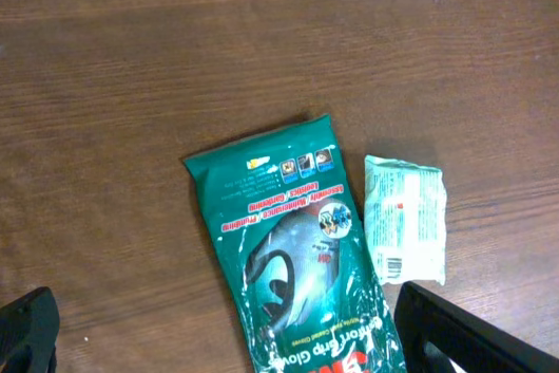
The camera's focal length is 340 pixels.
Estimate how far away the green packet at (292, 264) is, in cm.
30.7
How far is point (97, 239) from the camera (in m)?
0.291
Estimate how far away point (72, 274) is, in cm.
28.6
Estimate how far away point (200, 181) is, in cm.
29.8
